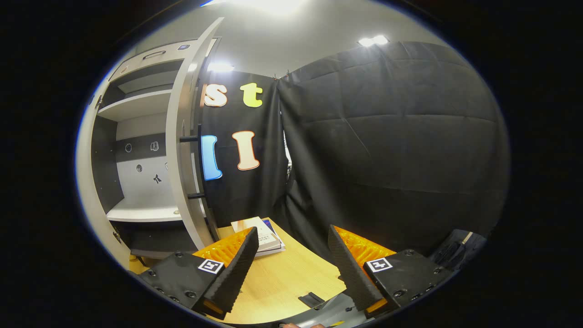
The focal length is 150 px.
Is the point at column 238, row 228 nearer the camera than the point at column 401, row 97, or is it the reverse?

the point at column 401, row 97

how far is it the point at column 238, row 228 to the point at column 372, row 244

72.5 centimeters

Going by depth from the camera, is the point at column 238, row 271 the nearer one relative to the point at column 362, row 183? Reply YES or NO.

YES

